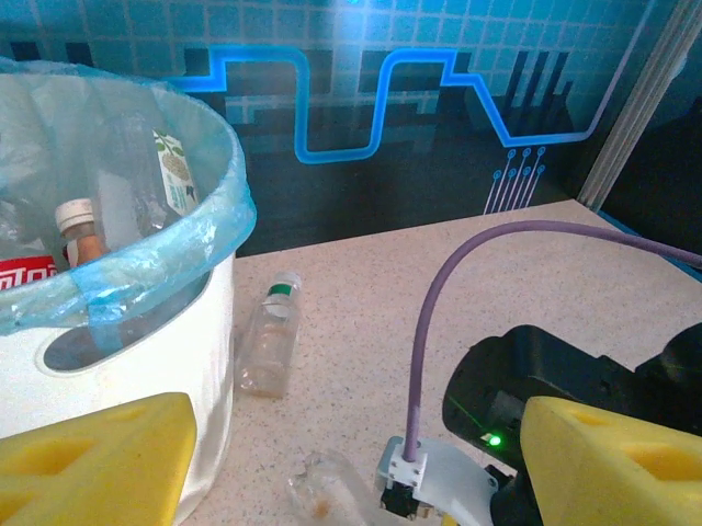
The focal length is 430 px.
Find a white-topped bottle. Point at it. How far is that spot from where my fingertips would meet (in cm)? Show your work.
Where the fingertips would meet: at (356, 419), depth ≈ 9.3 cm
White-topped bottle: at (267, 347), depth ≈ 46.3 cm
Forward = object depth − fingertip depth = 46.3 − 9.3 = 37.0 cm
Right of the fingertips ≈ -9.2 cm
Down from the fingertips ≈ 5.9 cm
Distance = √(forward² + right² + down²) = √(37.0² + (-9.2)² + 5.9²) = 38.6 cm
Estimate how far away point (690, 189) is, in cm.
76.0
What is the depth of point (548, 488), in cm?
8.2
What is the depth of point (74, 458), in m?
0.070
